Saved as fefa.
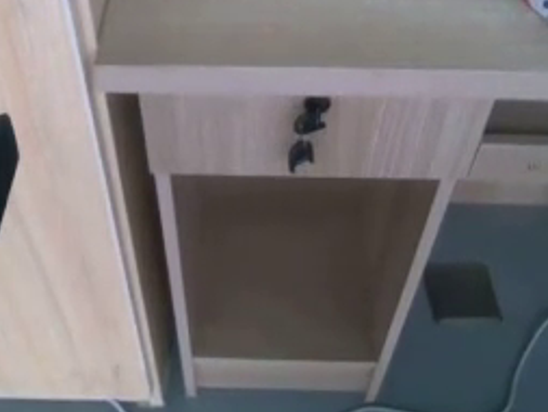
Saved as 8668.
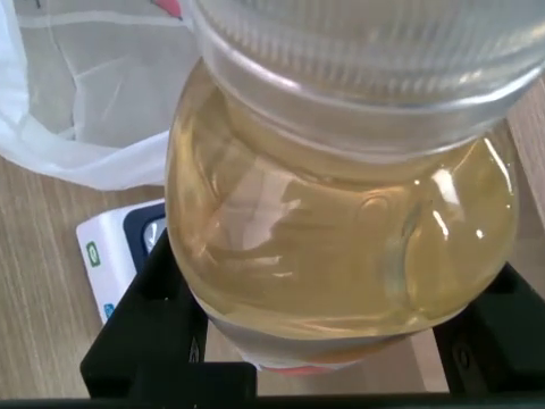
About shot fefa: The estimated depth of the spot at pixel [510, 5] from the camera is 562 mm.
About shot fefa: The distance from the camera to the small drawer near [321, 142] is 580 mm.
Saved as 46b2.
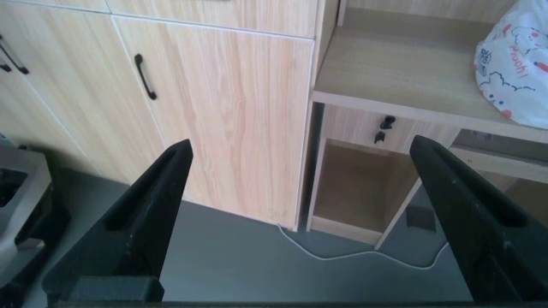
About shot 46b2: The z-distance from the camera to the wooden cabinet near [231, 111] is 660 mm.
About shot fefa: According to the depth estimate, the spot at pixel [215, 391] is 1021 mm from the camera.
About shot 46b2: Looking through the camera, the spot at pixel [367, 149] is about 1137 mm away.
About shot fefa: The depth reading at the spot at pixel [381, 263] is 899 mm.
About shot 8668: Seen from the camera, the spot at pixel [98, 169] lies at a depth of 222 mm.
